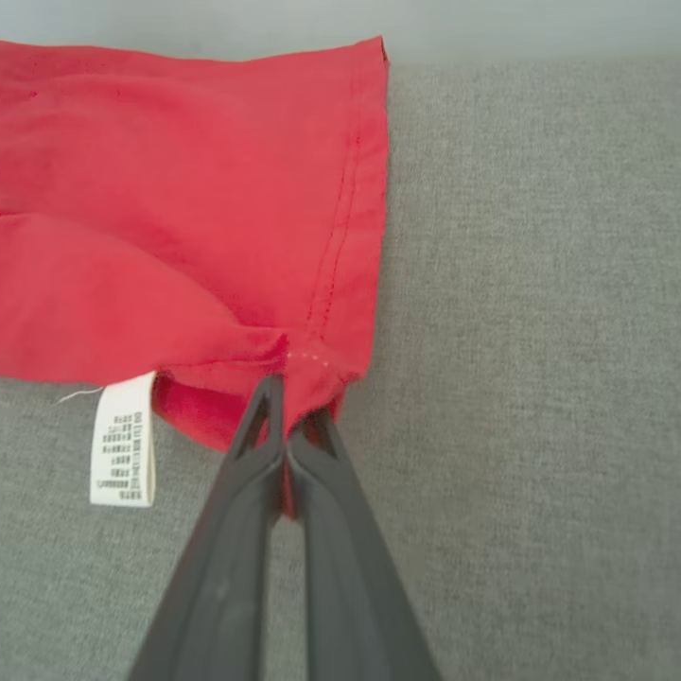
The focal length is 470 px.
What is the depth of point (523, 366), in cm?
15.2
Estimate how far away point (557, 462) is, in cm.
13.8
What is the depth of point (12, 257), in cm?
18.4
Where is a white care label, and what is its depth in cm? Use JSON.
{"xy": [123, 452], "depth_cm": 11.5}
